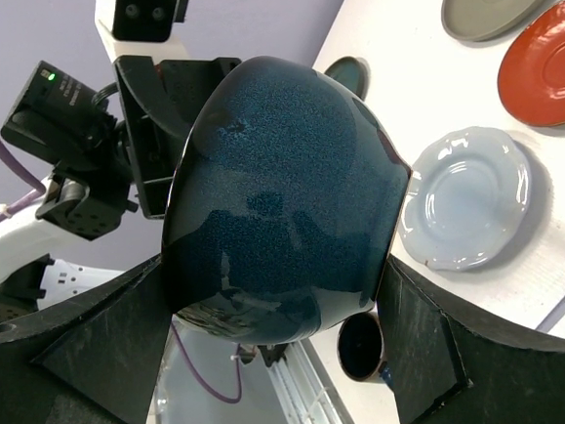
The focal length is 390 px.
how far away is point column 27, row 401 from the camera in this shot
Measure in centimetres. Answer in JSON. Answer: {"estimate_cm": 6.5}
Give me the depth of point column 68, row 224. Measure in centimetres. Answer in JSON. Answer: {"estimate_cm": 36.0}
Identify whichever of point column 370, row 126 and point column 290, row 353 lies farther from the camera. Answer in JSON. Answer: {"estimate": "point column 290, row 353"}
